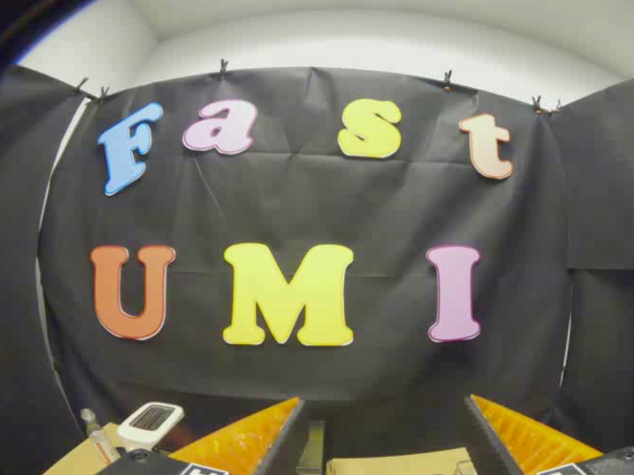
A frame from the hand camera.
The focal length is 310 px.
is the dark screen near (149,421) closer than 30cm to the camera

No

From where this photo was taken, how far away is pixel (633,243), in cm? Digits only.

51.1

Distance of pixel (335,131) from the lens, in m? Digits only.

0.883

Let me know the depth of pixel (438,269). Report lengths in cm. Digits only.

78.0

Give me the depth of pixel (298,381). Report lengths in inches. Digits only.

29.3

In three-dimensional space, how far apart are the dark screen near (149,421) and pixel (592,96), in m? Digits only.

1.817

